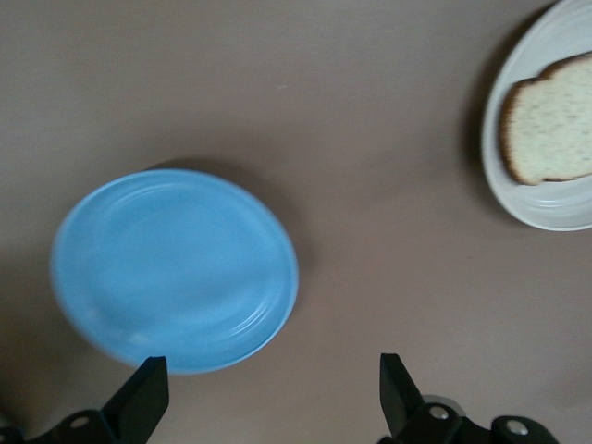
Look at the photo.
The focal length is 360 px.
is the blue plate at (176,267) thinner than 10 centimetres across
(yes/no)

No

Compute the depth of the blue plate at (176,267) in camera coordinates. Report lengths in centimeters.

31.7 centimetres

